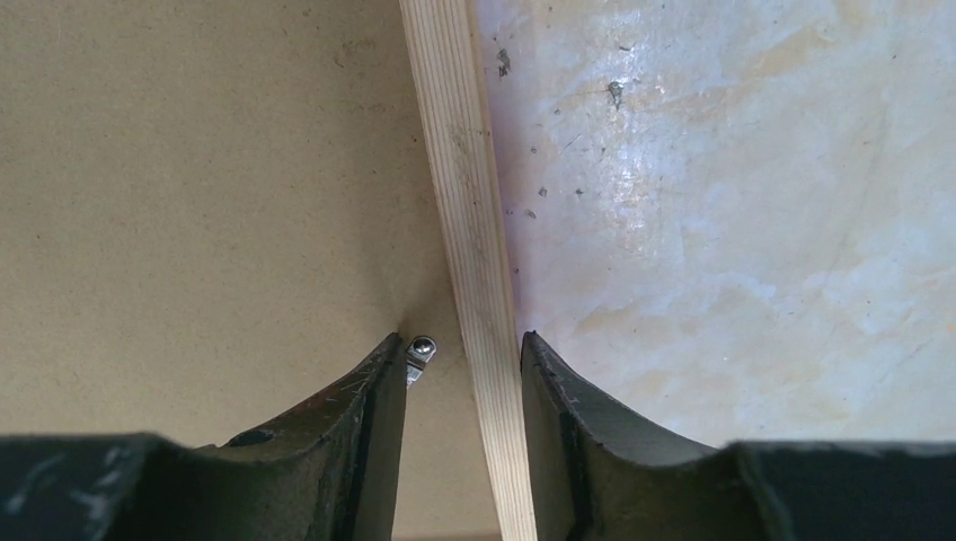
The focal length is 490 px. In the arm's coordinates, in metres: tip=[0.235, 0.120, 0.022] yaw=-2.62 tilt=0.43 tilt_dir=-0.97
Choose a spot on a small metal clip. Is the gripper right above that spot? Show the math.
Small metal clip: pixel (423, 346)
Spot straight below the gripper: (466, 330)
Gap right in the picture ~ -0.013 m
Gap up in the picture ~ -0.007 m
Picture right, in the arm's axes = (cos(yaw), sin(yaw)) = (cos(-2.62), sin(-2.62)) = (-0.867, -0.498)
Picture up, in the arm's axes = (-sin(yaw), cos(yaw)) = (0.498, -0.867)
Move = gap right * picture right + gap up * picture up = -0.013 * (-0.867, -0.498) + (-0.007) * (0.498, -0.867) = (0.008, 0.013) m
New position = tip + move = (0.235, 0.120) + (0.008, 0.013) = (0.243, 0.133) m
Distance to move = sqrt(0.008**2 + 0.013**2) = 0.015 m
Lined up (within 0.02 m)? 0.015 < 0.02, so yes
